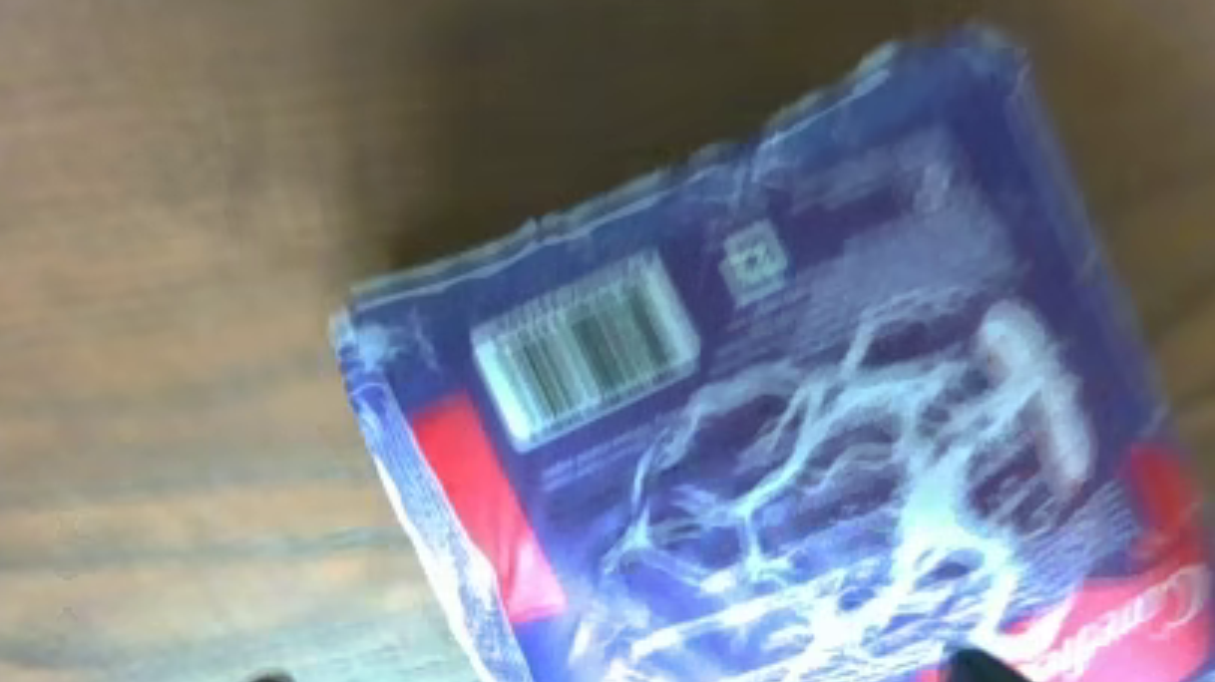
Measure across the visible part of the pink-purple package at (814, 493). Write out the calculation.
Actual span ≈ 12.4 cm
Edge pixels: (468, 651), (1138, 347)
Span in the image = √((1138 - 468)² + (651 - 347)²) = 736 px
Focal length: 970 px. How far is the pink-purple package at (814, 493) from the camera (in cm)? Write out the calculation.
Distance = focal length × actual span / span in the image = 970 × 12.4 / 736 = 16.3 cm
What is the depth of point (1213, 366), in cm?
23.3
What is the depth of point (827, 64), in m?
0.22
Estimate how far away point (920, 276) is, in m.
0.16
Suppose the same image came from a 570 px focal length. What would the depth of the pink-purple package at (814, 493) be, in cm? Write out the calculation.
Distance = focal length × actual span / span in the image = 570 × 12.4 / 736 = 9.6 cm
